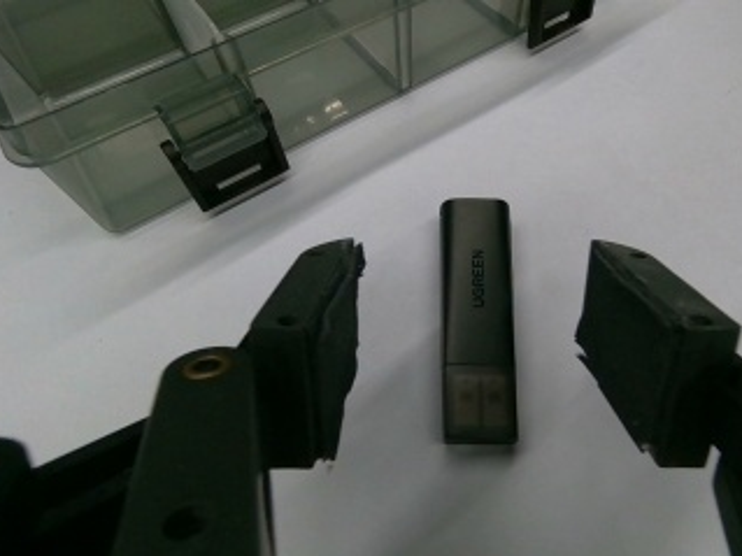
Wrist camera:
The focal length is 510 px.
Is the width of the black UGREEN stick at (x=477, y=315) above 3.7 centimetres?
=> nope
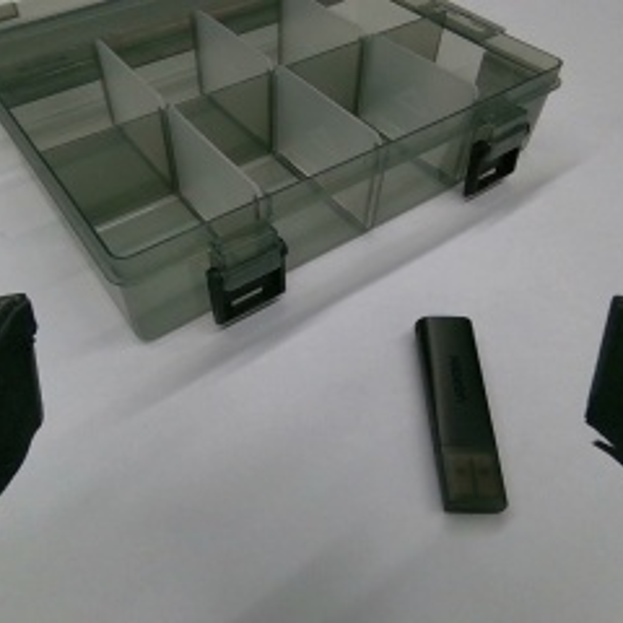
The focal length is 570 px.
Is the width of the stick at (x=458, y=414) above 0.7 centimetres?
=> yep
